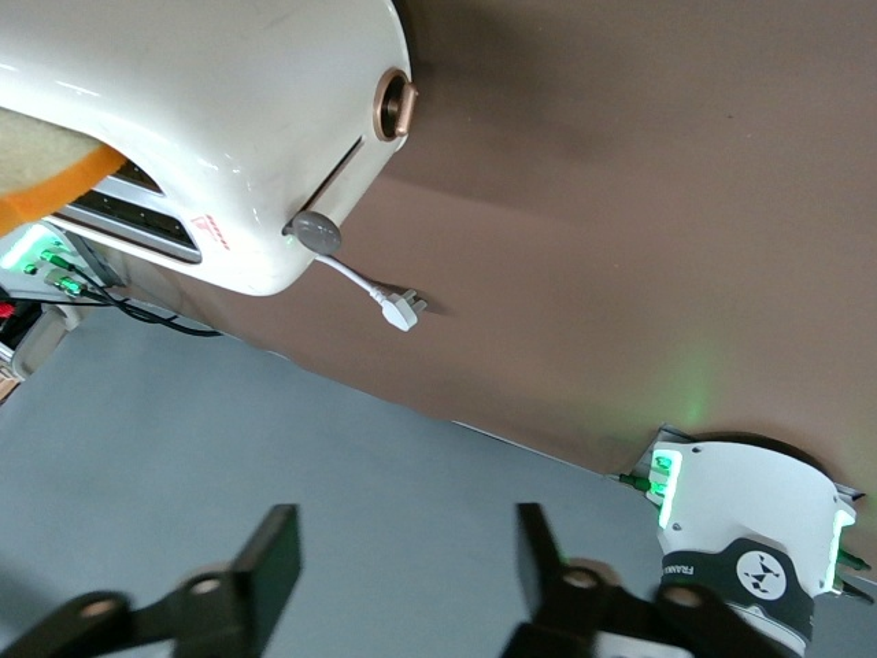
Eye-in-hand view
The horizontal offset in the image from the tool tip to the grey button seen at <317, 230> is 4.9 cm left.
Along the gripper's pointing direction, the grey button seen at <317, 230> lies ahead of the fingertips by 9.8 cm.
Relative to where the jaws point in the wrist view, the grey button seen at <317, 230> is 8.7 cm up.
